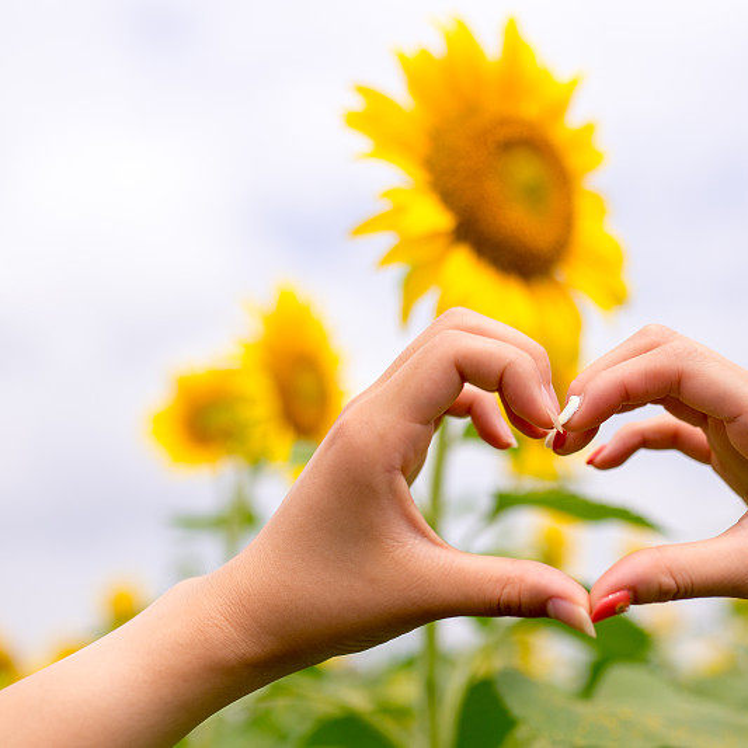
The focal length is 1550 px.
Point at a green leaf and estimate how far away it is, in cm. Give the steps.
Location: (569, 507)
Edge pixels: (496, 496), (657, 525)
Span in pixels = sqrt((657 - 496)^2 + (525 - 496)^2) = 164 px
Physical span: about 9.6 cm
Depth = focal length * physical span / span in pixels = 1550 * 9.6 / 164 = 90.7 cm
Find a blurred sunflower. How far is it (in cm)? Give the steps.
Location: (493, 191)
Edge pixels: (425, 51), (574, 368)
Span in pixels = sqrt((574 - 425)^2 + (368 - 51)^2) = 350 px
Physical span: about 24.0 cm
Depth = focal length * physical span / span in pixels = 1550 * 24.0 / 350 = 106.3 cm
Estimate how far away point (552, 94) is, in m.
1.10
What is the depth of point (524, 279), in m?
1.08
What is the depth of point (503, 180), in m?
1.07
